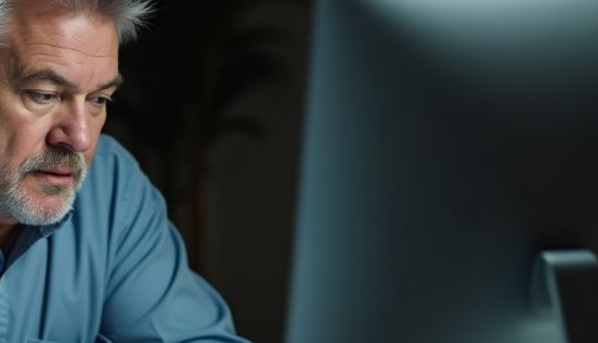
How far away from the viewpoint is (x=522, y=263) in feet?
3.89

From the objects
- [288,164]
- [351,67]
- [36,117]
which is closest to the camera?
[351,67]

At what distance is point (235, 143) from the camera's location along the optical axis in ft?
16.4

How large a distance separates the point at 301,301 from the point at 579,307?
0.81 feet

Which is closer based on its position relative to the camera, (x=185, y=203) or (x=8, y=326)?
(x=8, y=326)

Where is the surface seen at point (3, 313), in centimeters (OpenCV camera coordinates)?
(-37, 18, 185)

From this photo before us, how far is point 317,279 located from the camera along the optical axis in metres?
1.05

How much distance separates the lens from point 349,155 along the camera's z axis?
41.7 inches

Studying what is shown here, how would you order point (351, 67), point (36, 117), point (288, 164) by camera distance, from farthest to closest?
point (288, 164) → point (36, 117) → point (351, 67)

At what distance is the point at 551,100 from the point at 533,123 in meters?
0.03

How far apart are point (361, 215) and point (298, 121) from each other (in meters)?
3.79

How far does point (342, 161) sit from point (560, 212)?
0.77ft

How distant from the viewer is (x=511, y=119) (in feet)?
3.80

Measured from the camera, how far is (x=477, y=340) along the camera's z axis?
3.82ft

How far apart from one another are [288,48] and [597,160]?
12.0 feet

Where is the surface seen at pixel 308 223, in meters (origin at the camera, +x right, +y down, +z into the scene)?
(0.01, 0.04, 1.04)

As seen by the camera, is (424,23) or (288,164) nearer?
(424,23)

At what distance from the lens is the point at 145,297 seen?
2003 millimetres

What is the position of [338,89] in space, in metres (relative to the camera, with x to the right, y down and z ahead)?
(0.03, -0.06, 1.05)

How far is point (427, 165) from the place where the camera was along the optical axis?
3.63 feet

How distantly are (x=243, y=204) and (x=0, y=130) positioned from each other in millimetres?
3189

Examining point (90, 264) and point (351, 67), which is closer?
point (351, 67)

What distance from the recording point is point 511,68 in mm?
1153
